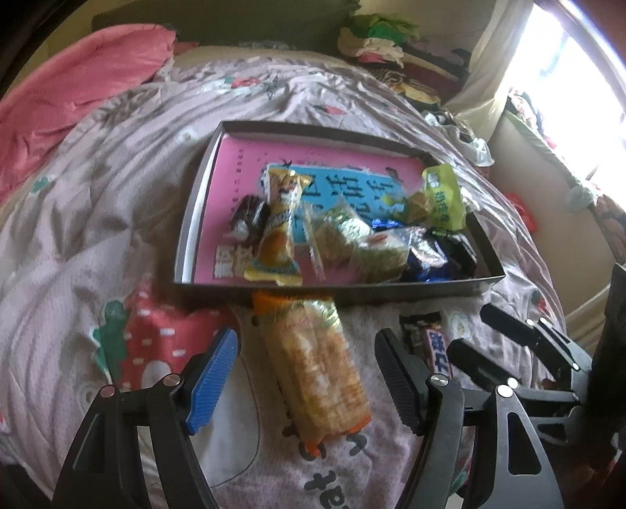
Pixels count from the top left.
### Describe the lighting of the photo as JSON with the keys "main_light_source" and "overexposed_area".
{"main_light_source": "daylight from the window", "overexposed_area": "the window at the upper right"}

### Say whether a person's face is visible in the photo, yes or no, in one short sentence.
No, there is no person's face visible in the photo.

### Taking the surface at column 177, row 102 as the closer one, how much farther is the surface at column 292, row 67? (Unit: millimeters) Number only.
263

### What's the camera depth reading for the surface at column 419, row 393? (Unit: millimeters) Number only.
68

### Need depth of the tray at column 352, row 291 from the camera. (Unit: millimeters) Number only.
154

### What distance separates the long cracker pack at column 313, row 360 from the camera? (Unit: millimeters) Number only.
127

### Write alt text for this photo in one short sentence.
Black gripper jaws frame a wrapped snack on a bed, in front of a shallow pink-lined box of packaged treats.

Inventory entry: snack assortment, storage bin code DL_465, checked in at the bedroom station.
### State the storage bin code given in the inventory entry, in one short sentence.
The storage bin code is DL_465.

